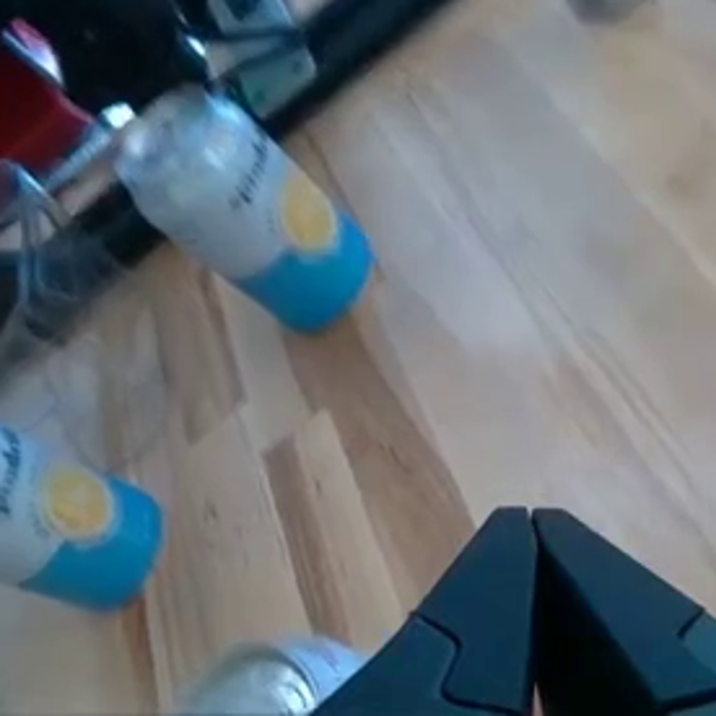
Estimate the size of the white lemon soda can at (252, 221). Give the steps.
True span ≈ 13.2 cm
Opposite edges: (143, 112), (343, 312)
Apparent span = √((343 - 143)² + (312 - 112)²) = 283 px
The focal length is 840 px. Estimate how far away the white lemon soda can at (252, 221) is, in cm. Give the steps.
Distance = focal length × true span / apparent span = 840 × 13.2 / 283 = 39.2 cm
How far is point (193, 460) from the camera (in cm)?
45.5
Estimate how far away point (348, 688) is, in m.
0.062
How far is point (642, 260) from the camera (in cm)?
36.4
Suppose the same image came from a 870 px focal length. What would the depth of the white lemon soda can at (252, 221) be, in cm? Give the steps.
Distance = focal length × true span / apparent span = 870 × 13.2 / 283 = 40.6 cm
